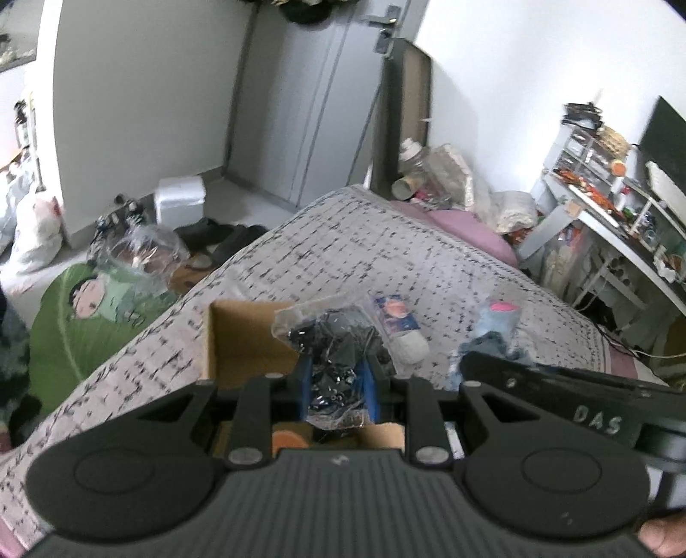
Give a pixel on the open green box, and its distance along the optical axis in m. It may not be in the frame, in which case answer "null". null
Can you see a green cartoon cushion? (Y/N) Y
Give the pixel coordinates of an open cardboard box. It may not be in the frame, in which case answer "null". <244, 338>
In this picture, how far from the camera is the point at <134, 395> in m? ~0.276 metres
